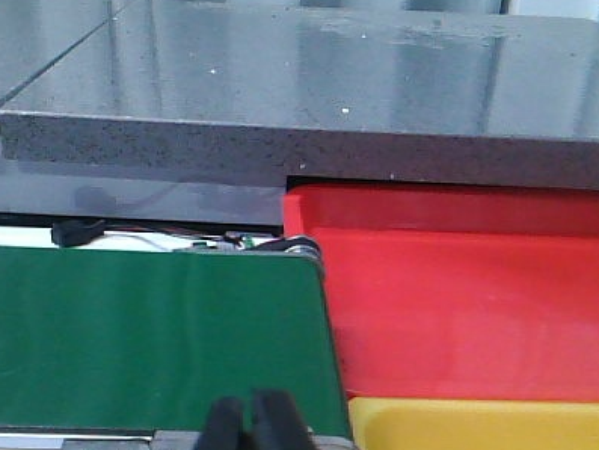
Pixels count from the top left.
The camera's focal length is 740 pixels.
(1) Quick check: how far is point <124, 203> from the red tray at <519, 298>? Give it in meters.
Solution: I'd say 0.305 meters.
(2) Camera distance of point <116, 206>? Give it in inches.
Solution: Around 23.2 inches.
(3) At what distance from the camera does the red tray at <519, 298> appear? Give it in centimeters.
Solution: The depth is 52.0 centimeters.
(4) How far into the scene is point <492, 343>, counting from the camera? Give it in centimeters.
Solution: Somewhere near 46.5 centimeters.
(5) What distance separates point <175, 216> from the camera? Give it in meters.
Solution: Roughly 0.597 meters.
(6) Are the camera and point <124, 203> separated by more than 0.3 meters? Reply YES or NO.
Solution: YES.
